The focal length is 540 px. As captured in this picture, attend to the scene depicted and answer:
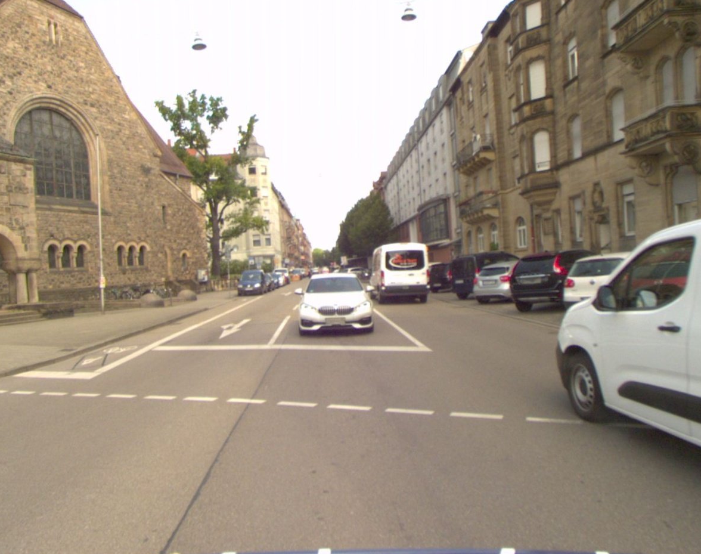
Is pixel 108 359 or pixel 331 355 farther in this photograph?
pixel 108 359

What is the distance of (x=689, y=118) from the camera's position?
16938 millimetres

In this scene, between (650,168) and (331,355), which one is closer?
(331,355)

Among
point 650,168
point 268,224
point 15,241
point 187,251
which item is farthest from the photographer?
point 268,224

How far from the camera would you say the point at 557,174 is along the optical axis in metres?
27.2

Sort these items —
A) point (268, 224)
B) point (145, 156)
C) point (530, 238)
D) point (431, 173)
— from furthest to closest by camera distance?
point (268, 224)
point (431, 173)
point (145, 156)
point (530, 238)

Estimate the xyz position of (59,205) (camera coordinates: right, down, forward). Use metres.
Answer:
(-17.43, -4.23, 31.56)

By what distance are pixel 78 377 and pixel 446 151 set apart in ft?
152

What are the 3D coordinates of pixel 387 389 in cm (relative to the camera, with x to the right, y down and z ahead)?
(49, 154, 744)

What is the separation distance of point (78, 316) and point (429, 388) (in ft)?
66.1

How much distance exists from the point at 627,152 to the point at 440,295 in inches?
422

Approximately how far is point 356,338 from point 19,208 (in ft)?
54.9

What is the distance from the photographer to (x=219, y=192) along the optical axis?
6333 centimetres

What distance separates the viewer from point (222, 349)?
12.5m

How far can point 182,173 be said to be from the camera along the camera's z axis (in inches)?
1883

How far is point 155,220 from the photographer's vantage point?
38943 mm

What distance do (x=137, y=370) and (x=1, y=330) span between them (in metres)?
11.4

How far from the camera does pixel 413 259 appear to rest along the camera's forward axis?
2130cm

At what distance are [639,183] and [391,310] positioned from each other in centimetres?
1021

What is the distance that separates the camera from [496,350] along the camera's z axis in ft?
34.1

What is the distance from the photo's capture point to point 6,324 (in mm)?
19370

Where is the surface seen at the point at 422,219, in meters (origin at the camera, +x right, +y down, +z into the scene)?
(7.84, -6.43, 61.55)

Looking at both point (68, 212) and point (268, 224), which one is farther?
point (268, 224)
